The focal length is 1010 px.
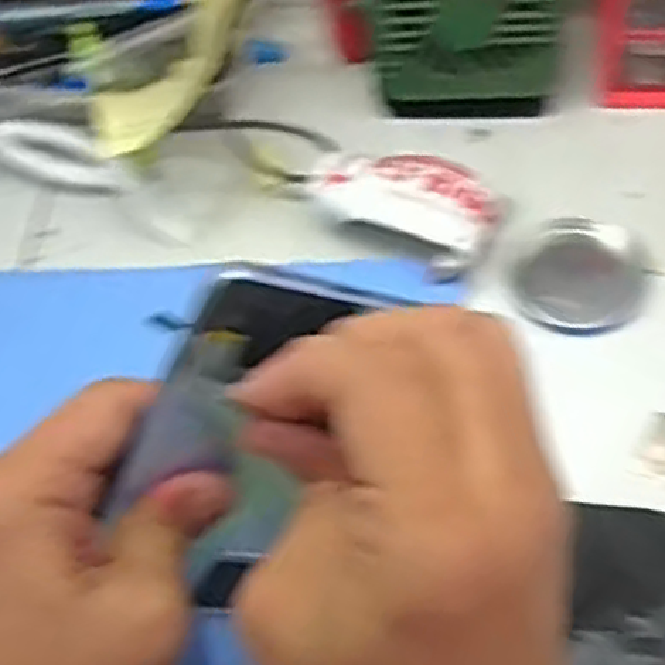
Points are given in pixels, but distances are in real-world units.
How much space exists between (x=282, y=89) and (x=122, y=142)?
123 mm

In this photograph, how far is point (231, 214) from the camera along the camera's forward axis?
527mm

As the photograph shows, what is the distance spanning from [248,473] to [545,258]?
212 millimetres

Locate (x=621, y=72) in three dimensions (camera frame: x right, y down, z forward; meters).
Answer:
(0.157, -0.141, 0.529)

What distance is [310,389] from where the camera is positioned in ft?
0.805

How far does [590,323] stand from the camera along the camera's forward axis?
17.97 inches

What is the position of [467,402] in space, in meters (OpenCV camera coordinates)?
(0.033, 0.017, 0.241)

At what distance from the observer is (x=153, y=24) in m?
0.564

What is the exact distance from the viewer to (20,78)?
57.8 cm

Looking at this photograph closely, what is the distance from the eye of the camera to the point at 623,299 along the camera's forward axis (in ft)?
1.514

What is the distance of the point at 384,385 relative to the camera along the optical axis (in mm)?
237

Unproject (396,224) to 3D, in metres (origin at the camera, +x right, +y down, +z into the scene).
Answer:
(0.031, -0.051, 0.467)

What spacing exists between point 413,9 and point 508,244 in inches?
4.97

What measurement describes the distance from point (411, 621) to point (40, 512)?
0.399ft

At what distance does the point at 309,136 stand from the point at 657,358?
0.218 m

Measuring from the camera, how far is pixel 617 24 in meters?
0.507

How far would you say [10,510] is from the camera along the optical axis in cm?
29.0
